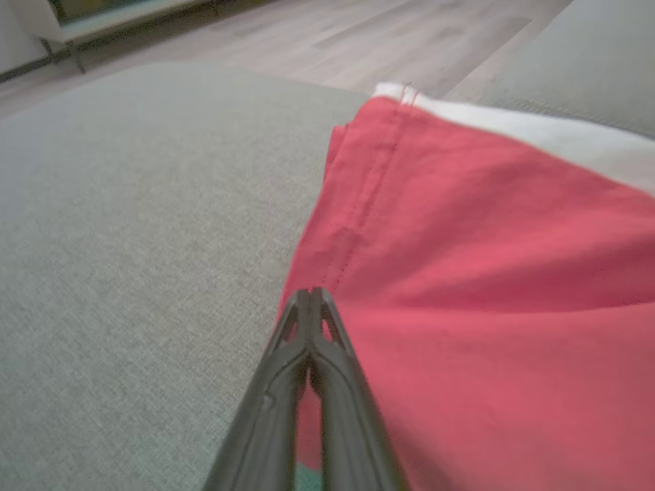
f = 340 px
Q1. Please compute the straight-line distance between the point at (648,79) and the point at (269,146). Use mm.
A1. Somewhere around 432 mm.

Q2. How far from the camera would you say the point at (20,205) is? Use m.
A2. Estimated at 0.230 m.

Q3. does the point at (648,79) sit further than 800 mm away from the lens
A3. no

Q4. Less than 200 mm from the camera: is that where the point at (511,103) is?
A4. no

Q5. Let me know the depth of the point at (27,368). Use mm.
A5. It's roughly 137 mm from the lens.

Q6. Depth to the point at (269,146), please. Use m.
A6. Maybe 0.258 m.

